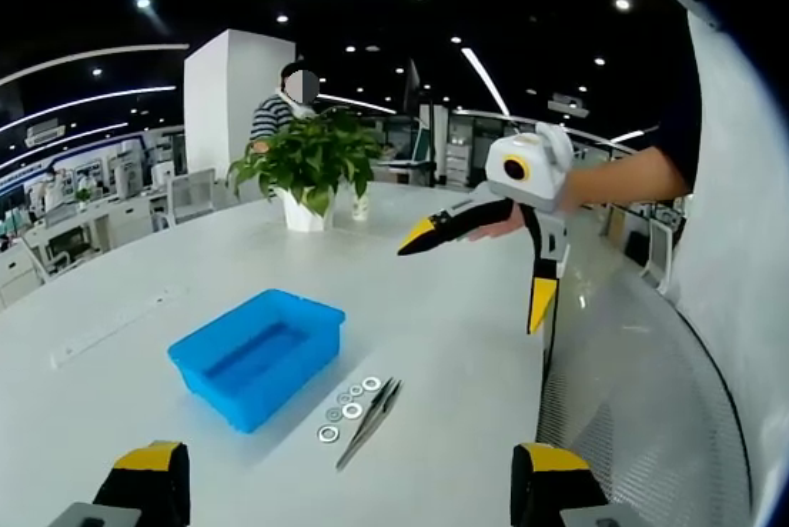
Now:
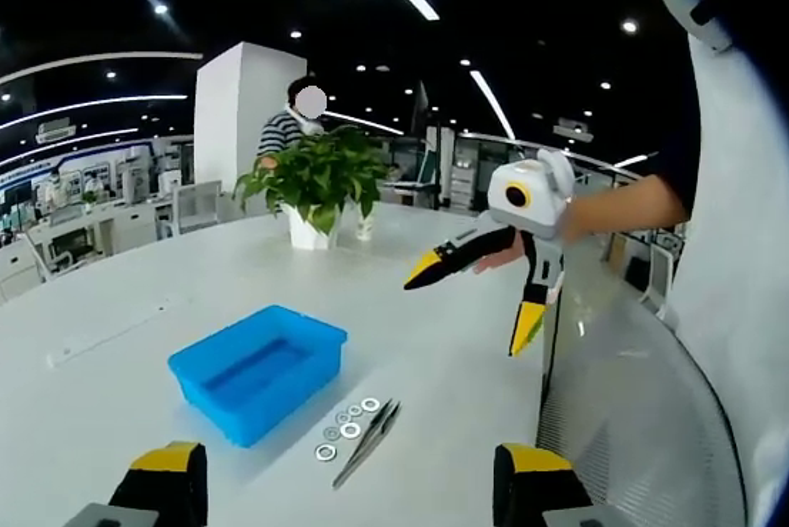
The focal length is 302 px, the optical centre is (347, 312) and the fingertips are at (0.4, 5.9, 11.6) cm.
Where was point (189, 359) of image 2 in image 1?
[188, 348]
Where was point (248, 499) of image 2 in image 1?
[252, 484]
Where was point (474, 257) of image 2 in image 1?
[470, 227]
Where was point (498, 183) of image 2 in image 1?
[496, 156]
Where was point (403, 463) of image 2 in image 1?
[406, 442]
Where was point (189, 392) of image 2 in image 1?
[190, 381]
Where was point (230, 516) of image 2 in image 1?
[233, 502]
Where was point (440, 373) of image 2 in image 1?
[440, 350]
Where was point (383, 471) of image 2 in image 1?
[387, 453]
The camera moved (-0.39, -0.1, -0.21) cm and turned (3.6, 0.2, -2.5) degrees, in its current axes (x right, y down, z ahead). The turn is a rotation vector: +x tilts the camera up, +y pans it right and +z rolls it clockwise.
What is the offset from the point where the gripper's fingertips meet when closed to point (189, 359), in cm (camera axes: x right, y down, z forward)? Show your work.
Same point in image 1: (188, 348)
Lens distortion: too large to triangulate
Depth ≈ 29.5 cm
Right of the camera ≈ -17.4 cm
Down from the camera ≈ 5.1 cm
Offset = (right, down, depth) − fingertips = (-17.4, 5.1, 29.5) − (0.4, 5.9, 11.6) = (-17.8, -0.8, 17.9) cm
Is that point where the fingertips would close? no
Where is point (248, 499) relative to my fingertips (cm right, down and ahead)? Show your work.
Same point in image 1: (252, 484)
Lens distortion: too large to triangulate
Depth ≈ 20.0 cm
Right of the camera ≈ -8.0 cm
Down from the camera ≈ 15.0 cm
Offset = (right, down, depth) − fingertips = (-8.0, 15.0, 20.0) − (0.4, 5.9, 11.6) = (-8.4, 9.1, 8.4) cm
Is that point where the fingertips would close? no
